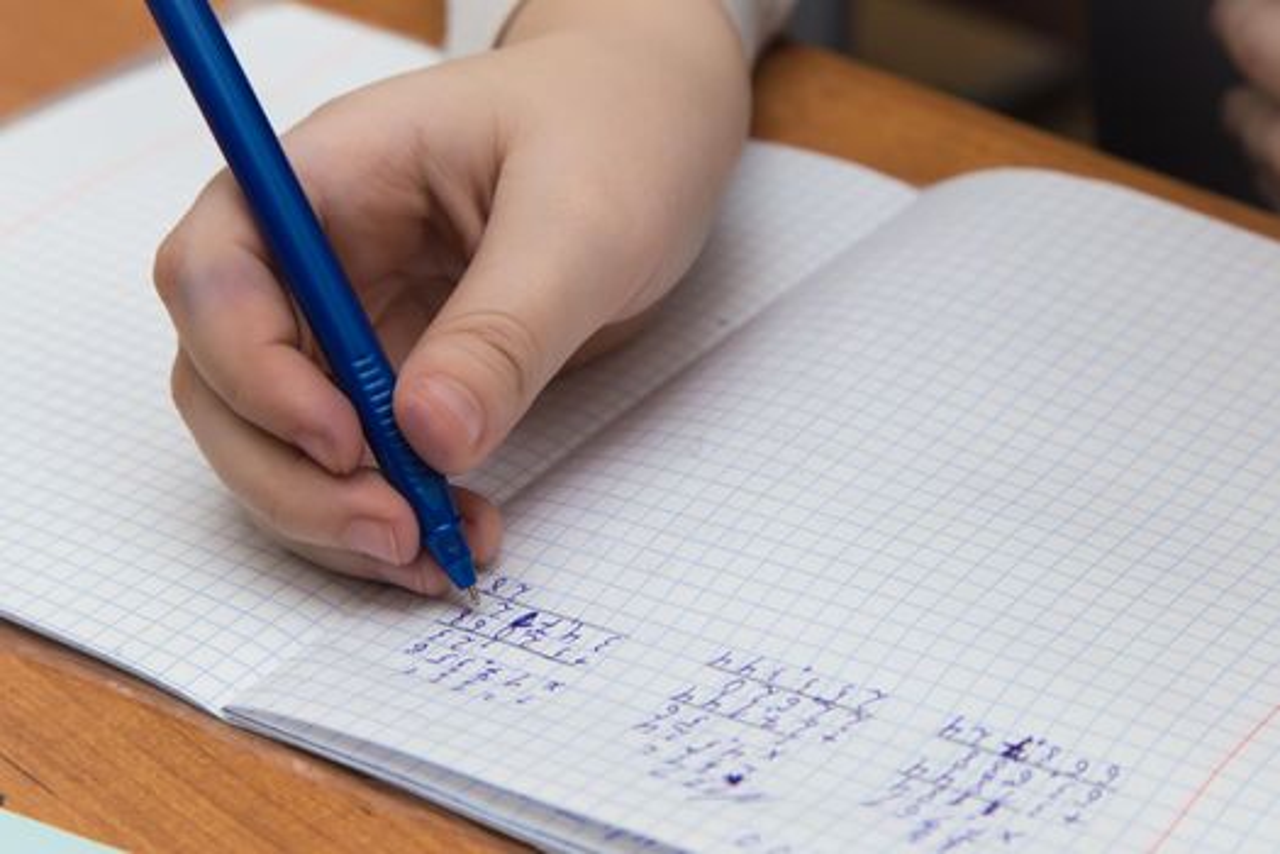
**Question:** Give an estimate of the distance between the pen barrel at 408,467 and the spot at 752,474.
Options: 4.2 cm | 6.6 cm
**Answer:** 6.6 cm

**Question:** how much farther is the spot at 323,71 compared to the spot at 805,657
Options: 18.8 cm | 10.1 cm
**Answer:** 18.8 cm

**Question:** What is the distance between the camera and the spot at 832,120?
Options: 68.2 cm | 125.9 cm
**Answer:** 68.2 cm

